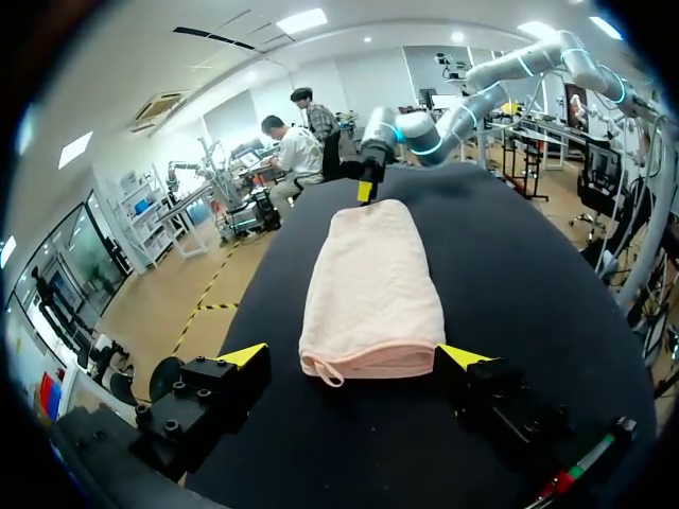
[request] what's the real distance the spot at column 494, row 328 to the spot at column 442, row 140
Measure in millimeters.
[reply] 497 mm
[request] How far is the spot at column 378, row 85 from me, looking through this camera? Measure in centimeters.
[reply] 344.3 cm
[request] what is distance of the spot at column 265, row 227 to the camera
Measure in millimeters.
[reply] 2459 mm
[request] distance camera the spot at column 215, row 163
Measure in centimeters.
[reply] 238.8 cm
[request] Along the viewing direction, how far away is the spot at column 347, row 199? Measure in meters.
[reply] 0.651 m
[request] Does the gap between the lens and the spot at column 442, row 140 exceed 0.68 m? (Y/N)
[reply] N
